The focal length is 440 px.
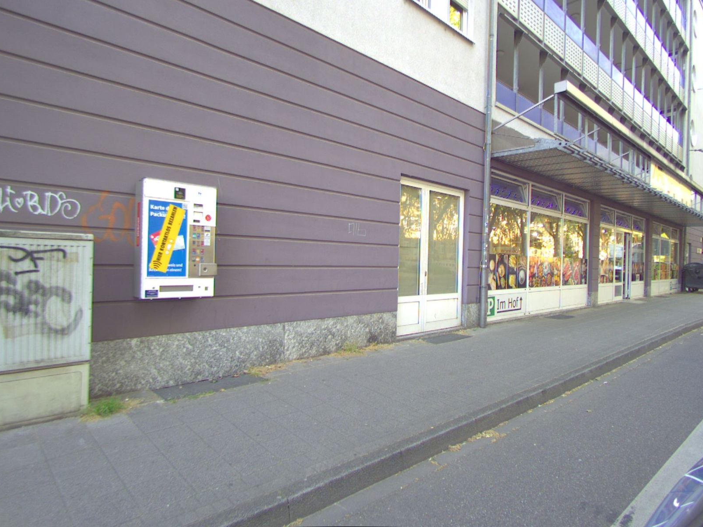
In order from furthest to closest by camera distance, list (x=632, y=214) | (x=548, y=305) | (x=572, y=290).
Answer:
(x=632, y=214), (x=572, y=290), (x=548, y=305)

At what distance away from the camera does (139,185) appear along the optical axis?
3950 mm

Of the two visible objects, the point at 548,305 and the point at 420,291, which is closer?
the point at 420,291

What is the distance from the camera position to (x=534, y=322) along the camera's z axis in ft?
29.1

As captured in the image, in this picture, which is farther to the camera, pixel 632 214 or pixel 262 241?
pixel 632 214

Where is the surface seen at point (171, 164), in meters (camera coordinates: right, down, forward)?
(-1.73, -0.92, 4.19)

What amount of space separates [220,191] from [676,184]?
590 inches

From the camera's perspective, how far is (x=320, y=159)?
544 cm

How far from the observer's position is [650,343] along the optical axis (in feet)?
25.1

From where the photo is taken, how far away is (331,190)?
5.58 meters

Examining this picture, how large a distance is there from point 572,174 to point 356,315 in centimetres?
772

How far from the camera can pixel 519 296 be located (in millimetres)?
9539

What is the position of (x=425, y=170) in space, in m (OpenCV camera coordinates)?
(1.19, -1.43, 6.93)

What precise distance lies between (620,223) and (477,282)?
923 cm

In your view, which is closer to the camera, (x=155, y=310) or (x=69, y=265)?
(x=69, y=265)

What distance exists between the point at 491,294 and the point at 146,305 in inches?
261

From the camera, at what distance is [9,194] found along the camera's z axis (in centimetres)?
333

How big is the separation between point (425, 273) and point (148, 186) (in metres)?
4.62

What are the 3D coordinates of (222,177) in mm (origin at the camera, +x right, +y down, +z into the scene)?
(-1347, -866, 4539)

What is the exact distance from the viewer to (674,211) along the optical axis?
16978 mm

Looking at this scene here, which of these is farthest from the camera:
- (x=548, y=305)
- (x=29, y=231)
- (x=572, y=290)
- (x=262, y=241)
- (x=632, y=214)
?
(x=632, y=214)

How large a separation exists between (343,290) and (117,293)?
9.02ft

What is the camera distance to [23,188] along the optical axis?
338cm
